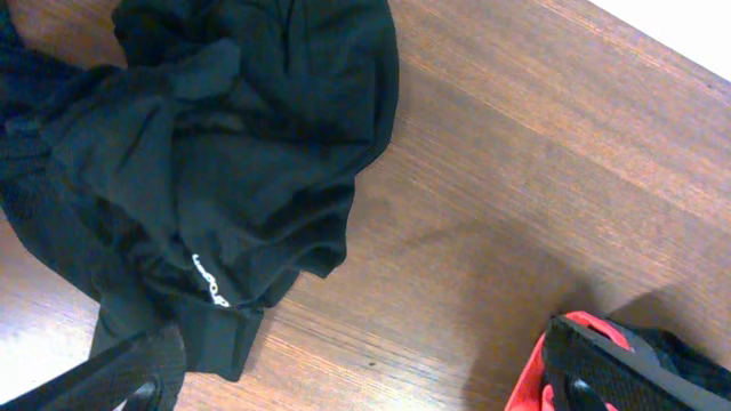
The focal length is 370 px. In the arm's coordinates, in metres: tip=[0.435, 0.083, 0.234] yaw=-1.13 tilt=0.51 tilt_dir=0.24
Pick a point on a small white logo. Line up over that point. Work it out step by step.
Small white logo: at (219, 300)
Where the gripper would land: (336, 261)
Gap right in the picture ≈ -0.085 m
Gap up in the picture ≈ -0.028 m
Picture right, in the arm's axes = (cos(yaw), sin(yaw)) = (cos(-1.13), sin(-1.13)) = (0.427, -0.904)
Picture up, in the arm's axes = (-sin(yaw), cos(yaw)) = (0.904, 0.427)
Move = gap right × picture right + gap up × picture up = -0.085 × (0.427, -0.904) + (-0.028) × (0.904, 0.427) = (-0.062, 0.065) m
Goal = tip + move = (0.435, 0.083) + (-0.062, 0.065) = (0.373, 0.148) m
Distance to move = √((-0.062)² + 0.065²) = 0.090 m
Lined up before the move (within 0.02 m)? 0.090 ≥ 0.02, so no
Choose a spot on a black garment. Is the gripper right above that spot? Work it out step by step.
Black garment: at (184, 160)
Where the gripper would land: (336, 261)
Gap right in the picture ≈ -0.098 m
Gap up in the picture ≈ 0.068 m
Picture right, in the arm's axes = (cos(yaw), sin(yaw)) = (cos(-1.13), sin(-1.13)) = (0.427, -0.904)
Picture up, in the arm's axes = (-sin(yaw), cos(yaw)) = (0.904, 0.427)
Move = gap right × picture right + gap up × picture up = -0.098 × (0.427, -0.904) + 0.068 × (0.904, 0.427) = (0.020, 0.118) m
Goal = tip + move = (0.435, 0.083) + (0.020, 0.118) = (0.455, 0.201) m
Distance to move = √(0.020² + 0.118²) = 0.120 m
Lined up (within 0.02 m)? 0.120 ≥ 0.02, so no
